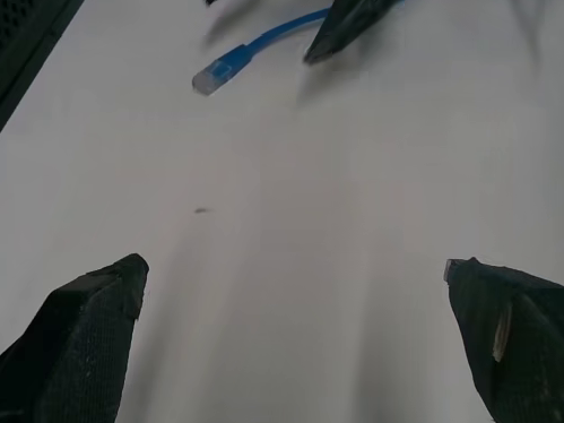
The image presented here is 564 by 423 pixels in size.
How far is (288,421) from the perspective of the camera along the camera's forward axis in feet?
0.486

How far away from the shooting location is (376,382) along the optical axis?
157 millimetres

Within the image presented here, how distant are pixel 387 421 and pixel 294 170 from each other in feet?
0.379

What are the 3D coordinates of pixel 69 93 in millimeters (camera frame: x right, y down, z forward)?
(-121, -67, 249)

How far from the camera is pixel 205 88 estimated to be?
0.802 feet

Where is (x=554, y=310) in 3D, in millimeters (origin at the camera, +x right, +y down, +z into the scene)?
(43, 16, 71)

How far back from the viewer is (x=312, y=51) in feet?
0.717

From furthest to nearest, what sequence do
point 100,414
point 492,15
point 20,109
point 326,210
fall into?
point 492,15 > point 20,109 > point 326,210 > point 100,414

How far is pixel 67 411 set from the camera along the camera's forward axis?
6.1 centimetres

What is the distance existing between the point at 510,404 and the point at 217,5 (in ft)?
0.937

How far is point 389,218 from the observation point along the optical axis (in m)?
0.198

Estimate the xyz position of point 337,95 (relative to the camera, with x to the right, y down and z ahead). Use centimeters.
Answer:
(2.9, -6.2, 24.4)

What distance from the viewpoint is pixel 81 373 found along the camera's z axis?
0.217ft

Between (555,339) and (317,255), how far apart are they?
0.404 ft

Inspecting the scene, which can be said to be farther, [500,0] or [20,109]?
[500,0]

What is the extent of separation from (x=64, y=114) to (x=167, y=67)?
0.208 feet

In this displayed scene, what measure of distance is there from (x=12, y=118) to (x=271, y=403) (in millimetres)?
206

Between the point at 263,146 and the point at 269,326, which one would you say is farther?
the point at 263,146

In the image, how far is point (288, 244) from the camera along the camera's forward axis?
0.622 feet

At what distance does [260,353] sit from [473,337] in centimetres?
9.2

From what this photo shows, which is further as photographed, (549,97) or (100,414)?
(549,97)

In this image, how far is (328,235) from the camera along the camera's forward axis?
0.632 ft

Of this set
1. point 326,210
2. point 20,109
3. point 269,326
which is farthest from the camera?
point 20,109
